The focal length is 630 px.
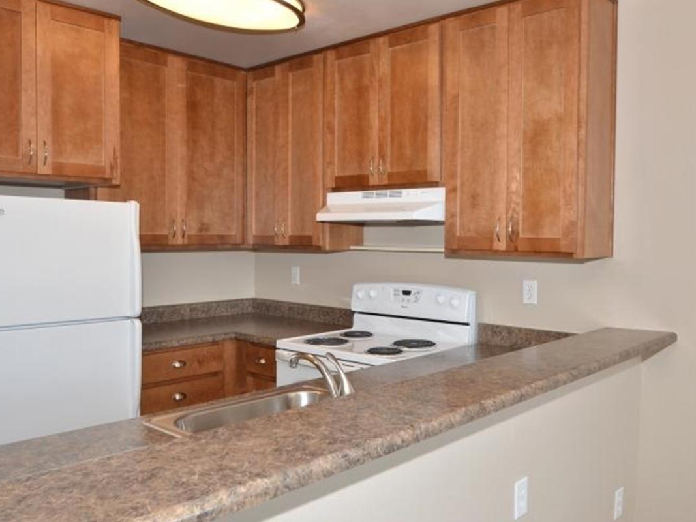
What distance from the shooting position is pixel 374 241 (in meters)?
3.60

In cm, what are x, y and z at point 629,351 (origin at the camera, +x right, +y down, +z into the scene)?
(95, 30, 211)

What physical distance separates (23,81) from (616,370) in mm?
2711

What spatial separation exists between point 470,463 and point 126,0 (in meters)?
2.35

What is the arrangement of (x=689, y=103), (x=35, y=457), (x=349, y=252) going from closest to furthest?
(x=35, y=457) → (x=689, y=103) → (x=349, y=252)

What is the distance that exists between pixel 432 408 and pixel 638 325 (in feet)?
5.41

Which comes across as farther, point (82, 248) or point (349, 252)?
point (349, 252)

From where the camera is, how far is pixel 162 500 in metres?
0.83

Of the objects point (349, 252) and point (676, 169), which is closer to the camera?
point (676, 169)

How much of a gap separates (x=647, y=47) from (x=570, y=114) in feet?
1.54

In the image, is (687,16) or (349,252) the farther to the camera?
(349,252)

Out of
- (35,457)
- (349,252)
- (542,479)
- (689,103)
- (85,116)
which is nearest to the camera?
(35,457)

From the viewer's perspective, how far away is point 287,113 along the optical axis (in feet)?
11.8

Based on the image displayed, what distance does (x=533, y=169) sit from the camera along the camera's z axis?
2575mm

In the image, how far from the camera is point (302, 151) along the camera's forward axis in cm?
351

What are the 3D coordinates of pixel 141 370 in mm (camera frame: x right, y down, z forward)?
(-940, 500, 2854)

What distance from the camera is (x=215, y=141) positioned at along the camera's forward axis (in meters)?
3.69

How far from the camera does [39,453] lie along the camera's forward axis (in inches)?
55.6

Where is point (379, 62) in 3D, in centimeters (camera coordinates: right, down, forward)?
(16, -97, 309)

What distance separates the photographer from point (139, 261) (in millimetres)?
2717

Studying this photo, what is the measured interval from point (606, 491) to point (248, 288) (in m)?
2.63

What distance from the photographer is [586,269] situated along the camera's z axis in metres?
2.74

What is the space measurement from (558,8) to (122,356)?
2.28 metres
